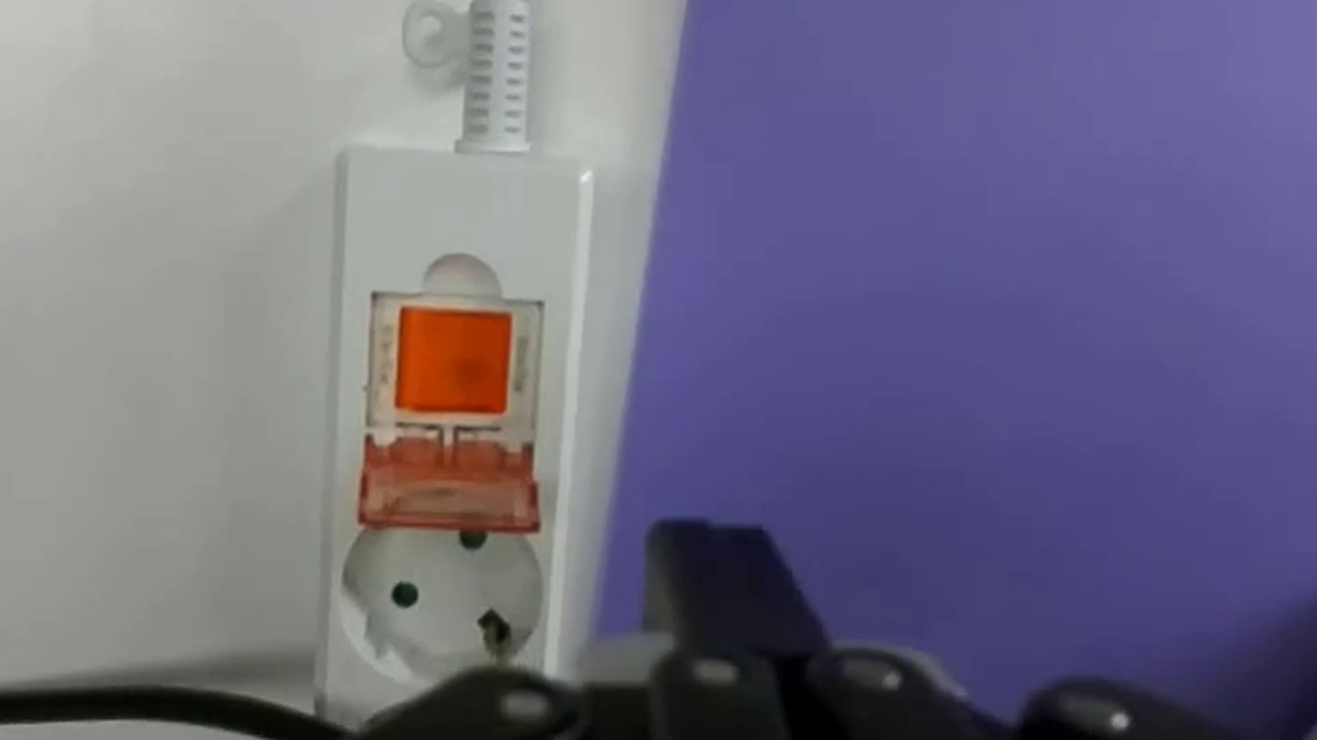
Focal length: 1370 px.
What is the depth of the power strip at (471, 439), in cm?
26.8
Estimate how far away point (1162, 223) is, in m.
0.298
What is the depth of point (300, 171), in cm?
28.8
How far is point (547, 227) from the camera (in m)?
0.257
